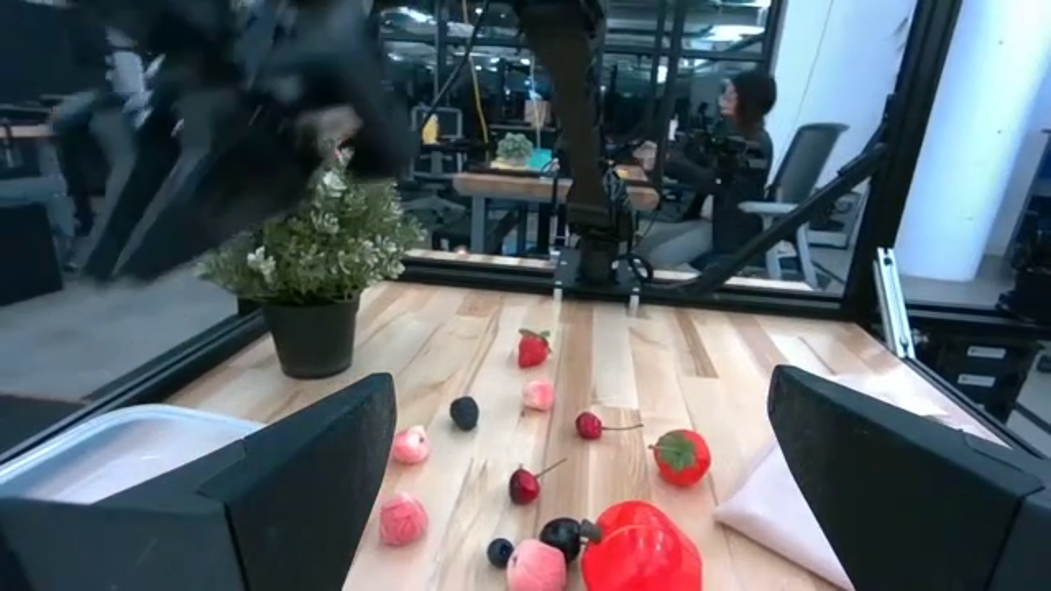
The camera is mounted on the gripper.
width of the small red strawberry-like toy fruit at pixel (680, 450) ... 39 millimeters
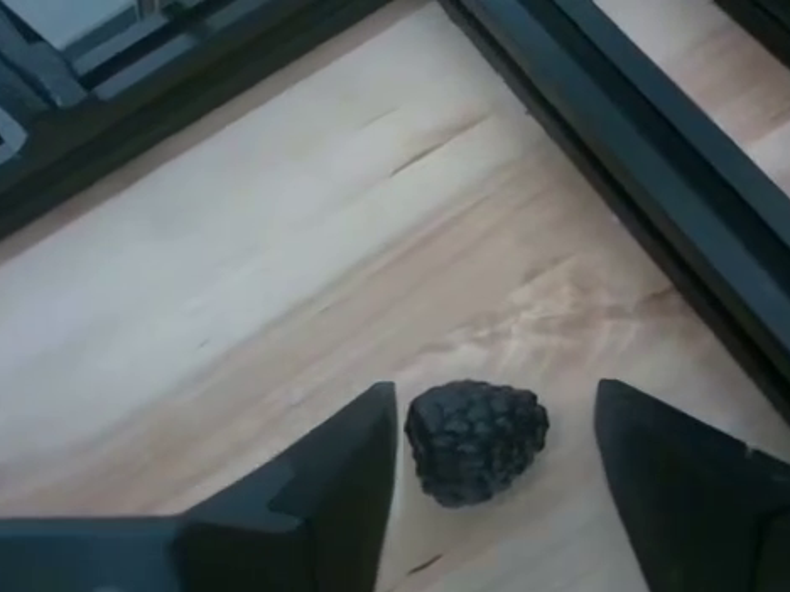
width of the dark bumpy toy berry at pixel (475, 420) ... 26 millimeters
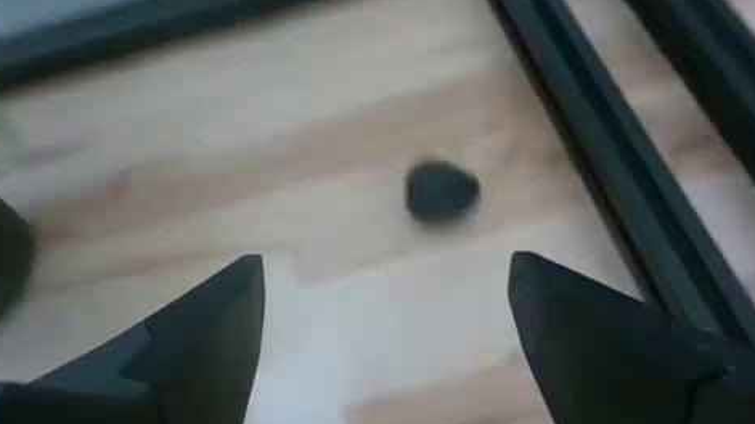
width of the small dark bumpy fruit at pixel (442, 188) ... 26 millimeters
